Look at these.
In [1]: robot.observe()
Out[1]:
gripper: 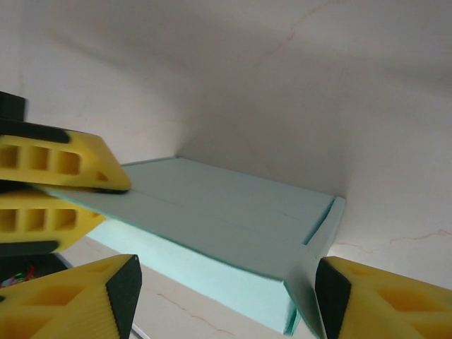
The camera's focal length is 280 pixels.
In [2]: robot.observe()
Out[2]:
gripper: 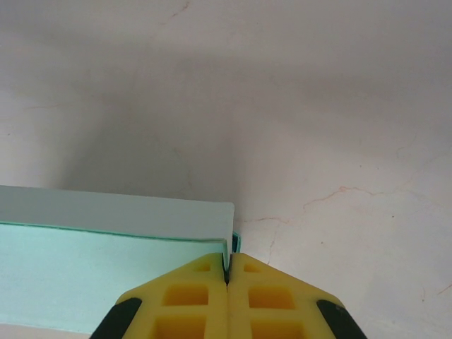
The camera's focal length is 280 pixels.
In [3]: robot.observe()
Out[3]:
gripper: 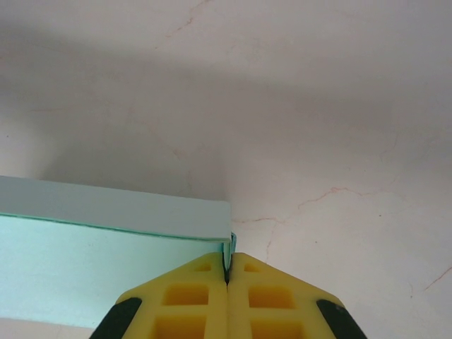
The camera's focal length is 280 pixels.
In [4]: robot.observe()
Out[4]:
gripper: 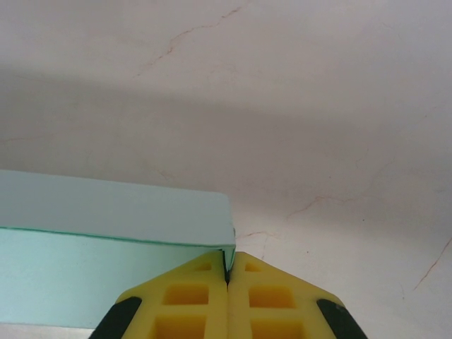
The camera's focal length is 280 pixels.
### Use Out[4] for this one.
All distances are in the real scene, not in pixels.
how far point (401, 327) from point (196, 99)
approximately 23.5 cm

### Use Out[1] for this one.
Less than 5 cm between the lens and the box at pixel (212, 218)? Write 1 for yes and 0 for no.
0

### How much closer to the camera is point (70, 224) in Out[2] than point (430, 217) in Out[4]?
13.1 cm

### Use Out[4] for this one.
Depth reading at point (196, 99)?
approximately 21.5 cm

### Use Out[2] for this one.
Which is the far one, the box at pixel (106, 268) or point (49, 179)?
point (49, 179)

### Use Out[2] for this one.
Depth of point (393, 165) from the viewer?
approximately 18.7 cm

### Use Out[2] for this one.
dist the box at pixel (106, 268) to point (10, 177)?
approximately 16.7 cm

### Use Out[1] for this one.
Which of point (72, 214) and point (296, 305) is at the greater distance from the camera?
point (72, 214)

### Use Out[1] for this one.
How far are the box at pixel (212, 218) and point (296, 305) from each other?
approximately 5.1 cm

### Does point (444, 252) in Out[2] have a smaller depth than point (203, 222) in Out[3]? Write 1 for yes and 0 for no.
0

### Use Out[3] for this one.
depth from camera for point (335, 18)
approximately 20.2 cm

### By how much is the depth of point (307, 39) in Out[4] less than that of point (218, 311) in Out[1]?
4.2 cm

